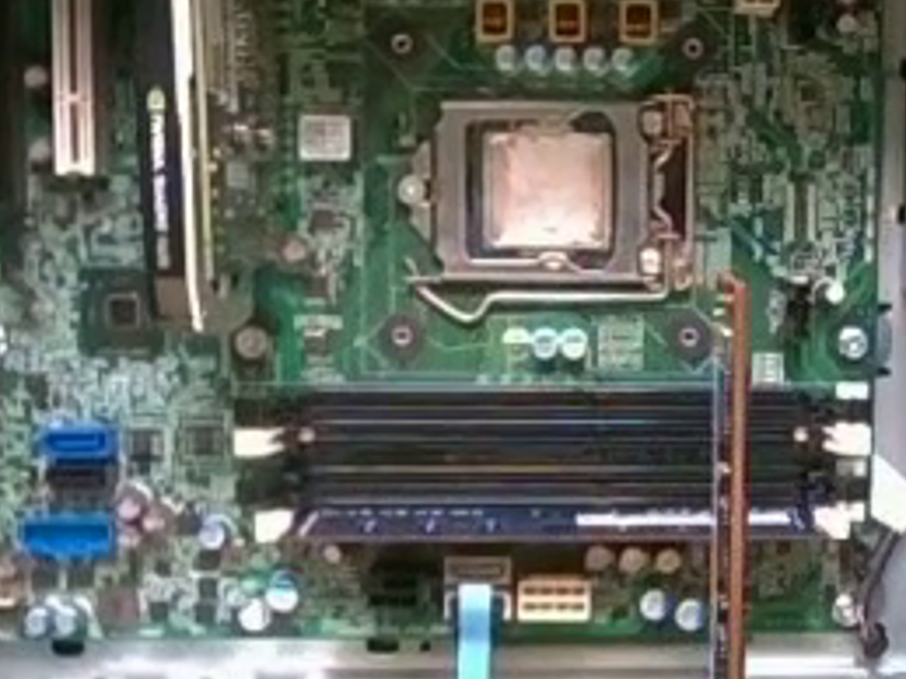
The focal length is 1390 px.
Before I pick it up, is the square silver processor chip located at (547, 173) wider than 5 centimeters? (yes/no)
No

What is the distance between the camera and the square silver processor chip located at (547, 173)? Round it. Use a full sentence.
Looking through the camera, the square silver processor chip located at (547, 173) is about 35 centimeters away.

What distance is the motherboard located at (383, 89) from the camera at? Round it. Use a full sentence.
The motherboard located at (383, 89) lies at roughly 36 centimeters from the camera.

